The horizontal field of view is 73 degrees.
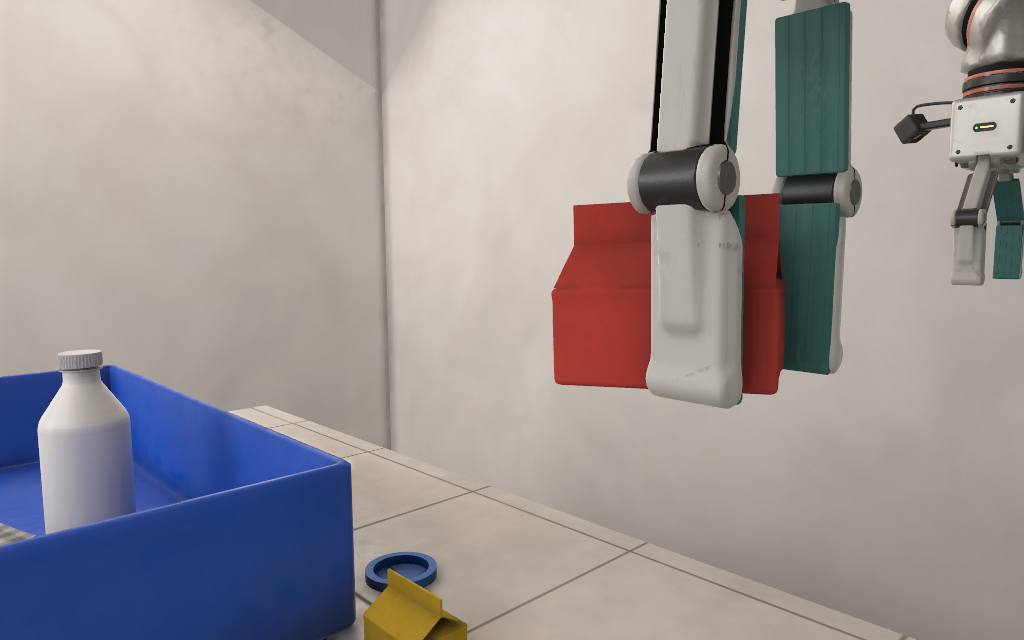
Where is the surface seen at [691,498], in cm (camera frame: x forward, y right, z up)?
(160.0, 41.1, -40.9)

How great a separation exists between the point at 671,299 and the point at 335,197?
2214 mm

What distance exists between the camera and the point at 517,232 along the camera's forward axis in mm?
1946

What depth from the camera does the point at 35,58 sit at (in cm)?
169.9

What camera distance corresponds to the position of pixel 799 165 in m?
0.24

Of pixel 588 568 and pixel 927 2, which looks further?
pixel 927 2

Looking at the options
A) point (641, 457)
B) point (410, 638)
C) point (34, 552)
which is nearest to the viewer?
point (34, 552)

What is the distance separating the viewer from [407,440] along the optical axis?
2419 mm

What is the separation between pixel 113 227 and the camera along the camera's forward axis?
6.040 ft

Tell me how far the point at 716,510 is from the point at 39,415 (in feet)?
4.24

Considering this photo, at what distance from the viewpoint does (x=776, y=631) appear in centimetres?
56.7

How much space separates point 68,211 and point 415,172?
38.30 inches

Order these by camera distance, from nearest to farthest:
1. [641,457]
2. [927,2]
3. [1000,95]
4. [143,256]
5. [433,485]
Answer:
[1000,95] → [433,485] → [927,2] → [641,457] → [143,256]

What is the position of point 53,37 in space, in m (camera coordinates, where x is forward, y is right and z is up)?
(1.722, -1.131, 0.697)

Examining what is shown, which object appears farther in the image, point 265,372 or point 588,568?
point 265,372

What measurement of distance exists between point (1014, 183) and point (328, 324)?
6.355ft

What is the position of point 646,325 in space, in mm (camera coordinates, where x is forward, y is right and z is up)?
(215, 41, -2)

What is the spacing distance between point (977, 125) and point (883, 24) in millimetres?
696

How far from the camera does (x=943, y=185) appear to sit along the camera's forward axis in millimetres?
1187

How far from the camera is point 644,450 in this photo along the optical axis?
66.39 inches

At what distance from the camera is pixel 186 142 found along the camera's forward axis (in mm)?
1952

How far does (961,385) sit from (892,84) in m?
0.54

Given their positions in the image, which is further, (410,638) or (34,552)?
(410,638)
